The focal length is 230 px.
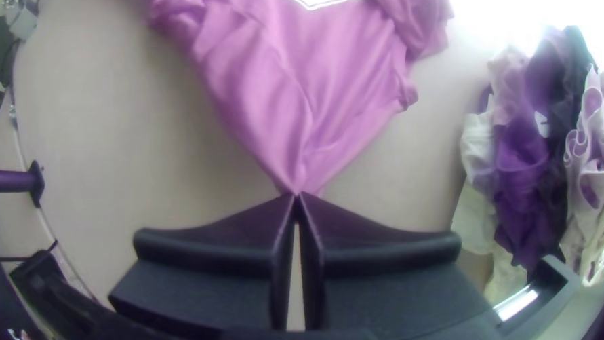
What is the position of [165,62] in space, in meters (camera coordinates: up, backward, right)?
(0.103, -0.187, -0.138)

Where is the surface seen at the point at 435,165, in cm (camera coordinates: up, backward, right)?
(0.0, -22.7, 14.7)

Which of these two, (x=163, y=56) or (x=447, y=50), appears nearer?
(x=163, y=56)

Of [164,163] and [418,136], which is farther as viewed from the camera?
[418,136]

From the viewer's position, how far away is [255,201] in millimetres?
201

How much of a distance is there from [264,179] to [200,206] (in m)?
0.064

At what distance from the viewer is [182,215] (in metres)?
0.192

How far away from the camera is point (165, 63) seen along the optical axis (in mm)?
187

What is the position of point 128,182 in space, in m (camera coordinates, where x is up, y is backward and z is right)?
(-0.019, -0.183, -0.170)

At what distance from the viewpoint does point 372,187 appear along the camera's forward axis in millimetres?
216

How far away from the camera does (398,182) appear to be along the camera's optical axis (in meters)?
0.220

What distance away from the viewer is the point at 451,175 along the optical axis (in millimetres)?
231

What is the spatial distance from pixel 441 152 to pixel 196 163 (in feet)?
0.833

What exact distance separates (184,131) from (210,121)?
0.027m

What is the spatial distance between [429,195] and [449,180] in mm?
35

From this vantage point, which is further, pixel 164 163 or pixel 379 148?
pixel 379 148

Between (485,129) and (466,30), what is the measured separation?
0.581 ft

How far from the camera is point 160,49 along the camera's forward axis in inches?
7.30

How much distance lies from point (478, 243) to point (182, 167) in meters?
0.344

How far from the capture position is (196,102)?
0.193 metres

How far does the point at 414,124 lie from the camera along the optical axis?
0.732ft
